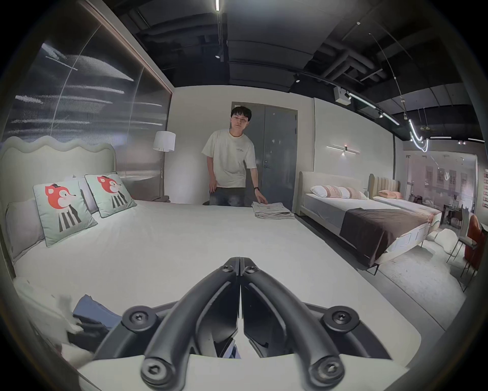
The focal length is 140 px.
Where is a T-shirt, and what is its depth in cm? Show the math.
Position in the image: (229, 151)
Edge pixels: (225, 129), (232, 187)
Size in the image = √((232 - 225)² + (187 - 129)²) = 58 px
Physical size ≈ 61.7 cm
Distance from the camera = focal length × physical size / size in the image = 140 × 61.7 / 58 = 148.9 cm
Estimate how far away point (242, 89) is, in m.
2.542
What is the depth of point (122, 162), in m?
1.454
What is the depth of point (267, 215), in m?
1.071
